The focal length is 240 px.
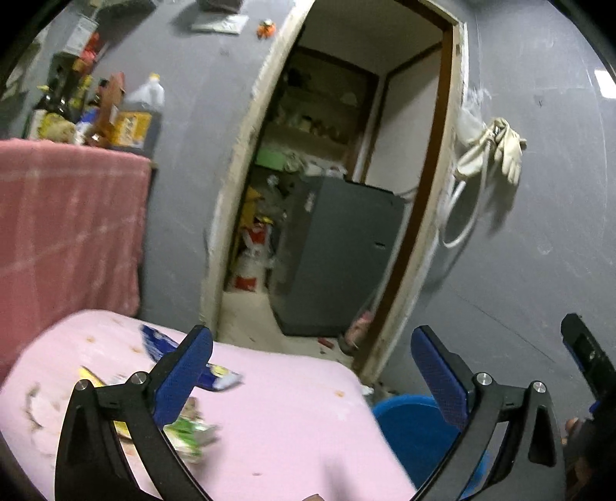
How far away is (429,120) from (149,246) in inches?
58.40

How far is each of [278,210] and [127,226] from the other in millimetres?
1275

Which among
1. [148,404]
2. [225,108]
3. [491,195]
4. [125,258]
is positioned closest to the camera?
[148,404]

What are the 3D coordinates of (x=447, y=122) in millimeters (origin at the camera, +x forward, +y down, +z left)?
(726, -561, -565)

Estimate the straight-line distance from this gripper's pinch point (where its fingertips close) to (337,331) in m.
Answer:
1.251

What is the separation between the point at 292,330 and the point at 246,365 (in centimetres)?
97.8

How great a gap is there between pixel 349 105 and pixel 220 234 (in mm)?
1811

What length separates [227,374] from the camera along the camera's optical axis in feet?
0.828

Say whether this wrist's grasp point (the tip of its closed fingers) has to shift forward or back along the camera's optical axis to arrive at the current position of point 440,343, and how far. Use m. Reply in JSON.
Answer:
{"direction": "back", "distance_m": 0.045}

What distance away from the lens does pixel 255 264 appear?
1614 millimetres

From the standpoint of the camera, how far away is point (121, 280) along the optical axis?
0.426 meters

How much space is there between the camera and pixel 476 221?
72.6cm

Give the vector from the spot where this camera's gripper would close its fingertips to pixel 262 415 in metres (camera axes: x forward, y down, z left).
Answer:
(0.085, 0.136, 0.052)

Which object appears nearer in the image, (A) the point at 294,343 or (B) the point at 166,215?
(B) the point at 166,215

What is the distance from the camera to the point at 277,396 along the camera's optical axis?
249mm

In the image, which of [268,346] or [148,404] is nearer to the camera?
[148,404]

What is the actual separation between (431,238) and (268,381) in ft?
2.582

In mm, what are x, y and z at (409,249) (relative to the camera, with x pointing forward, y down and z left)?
(894, -43, -402)

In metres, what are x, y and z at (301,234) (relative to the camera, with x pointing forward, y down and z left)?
(1.177, -0.129, 0.042)

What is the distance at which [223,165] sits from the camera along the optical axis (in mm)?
588

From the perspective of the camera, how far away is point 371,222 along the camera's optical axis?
115.7 centimetres

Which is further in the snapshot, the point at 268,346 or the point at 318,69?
the point at 318,69

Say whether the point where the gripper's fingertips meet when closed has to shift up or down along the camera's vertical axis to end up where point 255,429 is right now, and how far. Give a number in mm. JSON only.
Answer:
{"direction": "down", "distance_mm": 140}

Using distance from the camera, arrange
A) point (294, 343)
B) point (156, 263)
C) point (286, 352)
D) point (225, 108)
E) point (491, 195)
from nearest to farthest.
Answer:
point (225, 108), point (156, 263), point (491, 195), point (286, 352), point (294, 343)

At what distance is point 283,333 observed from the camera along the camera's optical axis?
125.3cm

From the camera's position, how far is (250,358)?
1.019 feet

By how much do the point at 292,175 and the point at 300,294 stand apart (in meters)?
0.885
